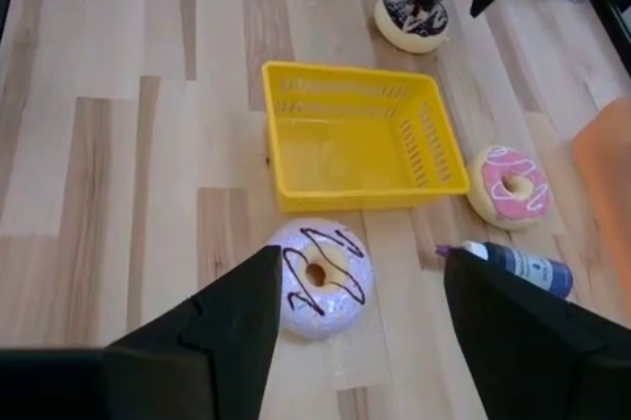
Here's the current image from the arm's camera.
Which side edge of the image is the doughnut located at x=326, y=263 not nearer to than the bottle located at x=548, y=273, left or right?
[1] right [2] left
[1]
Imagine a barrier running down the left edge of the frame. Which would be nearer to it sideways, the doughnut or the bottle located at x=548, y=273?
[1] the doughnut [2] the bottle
[1]
